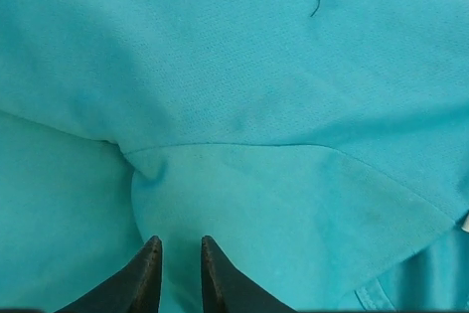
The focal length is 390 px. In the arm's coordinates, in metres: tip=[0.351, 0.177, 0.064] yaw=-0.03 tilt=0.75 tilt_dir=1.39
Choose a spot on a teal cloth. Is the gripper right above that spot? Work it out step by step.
Teal cloth: pixel (72, 106)
Where the gripper would land: (174, 232)
Error right in the picture ≈ -0.043 m
Error up in the picture ≈ 0.055 m
Picture right, in the arm's axes = (cos(yaw), sin(yaw)) = (cos(-0.03), sin(-0.03)) = (1.000, -0.030)
Picture up, in the arm's axes = (-sin(yaw), cos(yaw)) = (0.030, 1.000)
Move = error right * picture right + error up * picture up = -0.043 * (1.000, -0.030) + 0.055 * (0.030, 1.000) = (-0.041, 0.056) m
Goal = tip + move = (0.351, 0.177) + (-0.041, 0.056) = (0.310, 0.233) m
Distance to move = sqrt((-0.041)^2 + 0.056^2) = 0.069 m
Lined up (within 0.02 m)? 0.069 >= 0.02, so no
